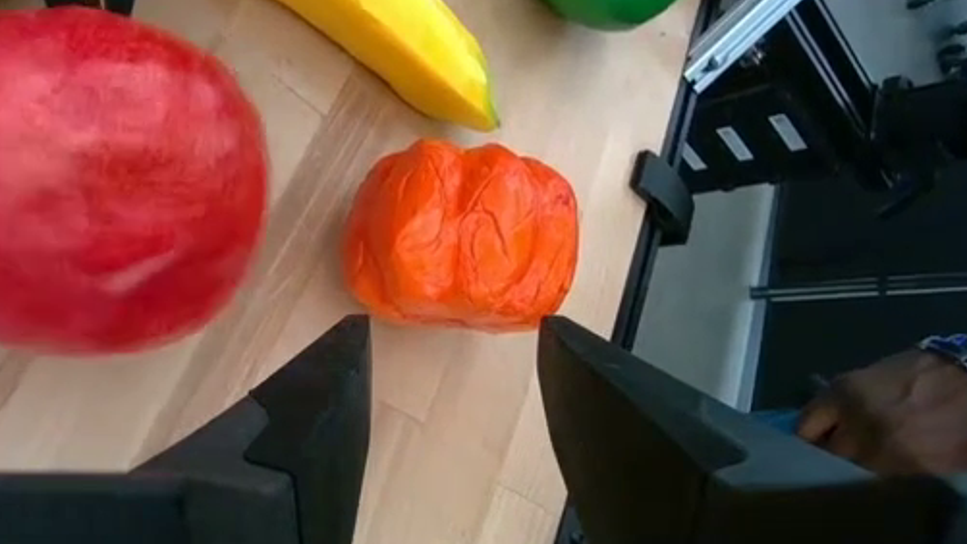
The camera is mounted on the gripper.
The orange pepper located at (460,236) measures 7.0 cm across.
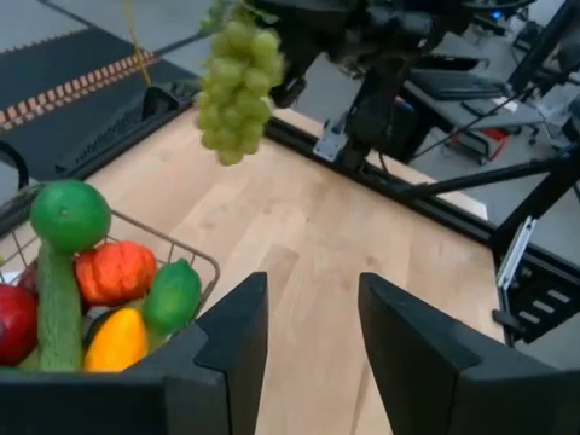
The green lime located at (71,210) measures 6.4 cm across.
